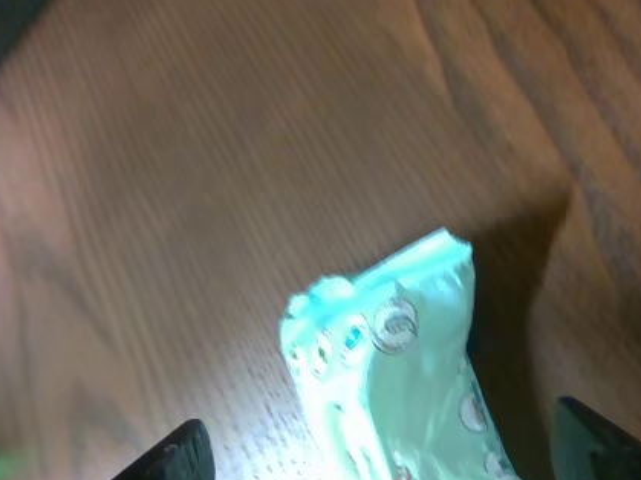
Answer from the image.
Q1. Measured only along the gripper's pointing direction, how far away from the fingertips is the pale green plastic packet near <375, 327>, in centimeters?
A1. 2.3 cm

